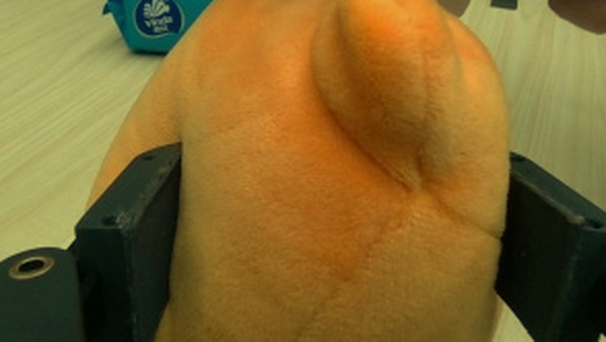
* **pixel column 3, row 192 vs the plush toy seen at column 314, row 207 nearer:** The plush toy seen at column 314, row 207
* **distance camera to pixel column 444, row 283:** 3 inches
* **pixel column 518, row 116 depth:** 11 inches
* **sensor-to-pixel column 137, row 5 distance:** 11 inches
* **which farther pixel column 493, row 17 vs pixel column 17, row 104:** Pixel column 493, row 17
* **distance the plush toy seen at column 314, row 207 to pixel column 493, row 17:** 14 inches
